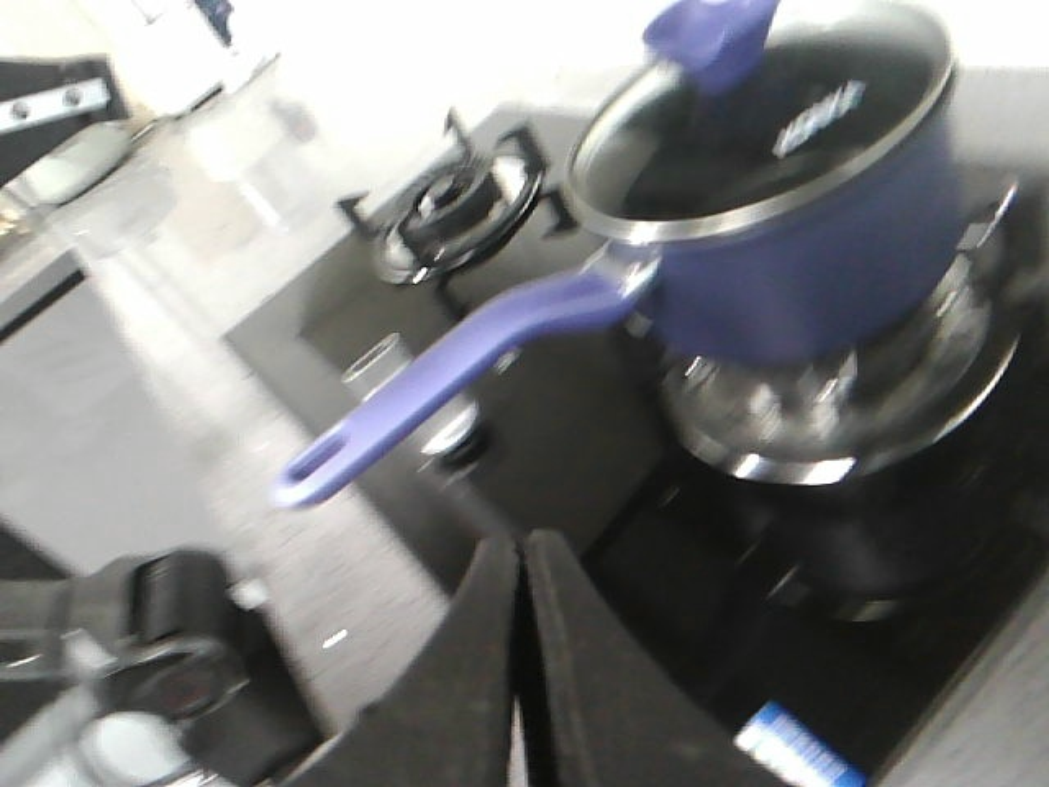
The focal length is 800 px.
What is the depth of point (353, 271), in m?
0.80
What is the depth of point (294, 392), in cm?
68.2
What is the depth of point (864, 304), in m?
0.34
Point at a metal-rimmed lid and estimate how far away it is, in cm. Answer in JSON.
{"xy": [679, 163], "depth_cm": 34.8}
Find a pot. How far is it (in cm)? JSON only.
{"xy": [766, 181], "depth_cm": 31.2}
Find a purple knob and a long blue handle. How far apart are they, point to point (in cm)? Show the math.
Purple knob: pixel (712, 36), depth ≈ 32.7 cm
Long blue handle: pixel (587, 299), depth ≈ 33.8 cm
Gap in the image plane ≈ 11.6 cm
Depth gap = 33.8 - 32.7 = 1.1 cm
Total distance = √(gap in the image plane² + depth gap²) = √(11.6² + 1.1²) = 11.7 cm
